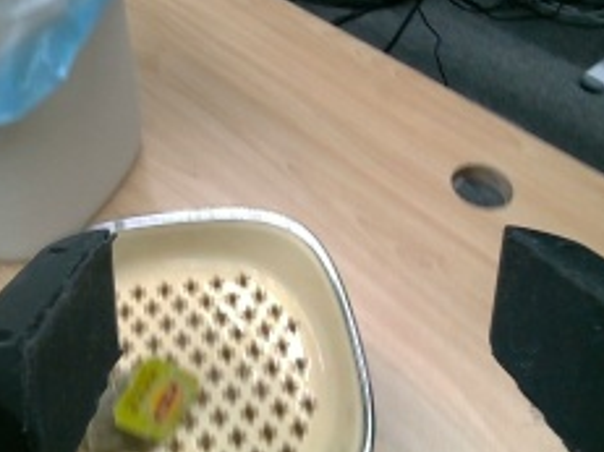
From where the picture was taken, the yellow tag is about 22cm away.
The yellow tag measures 3cm across.
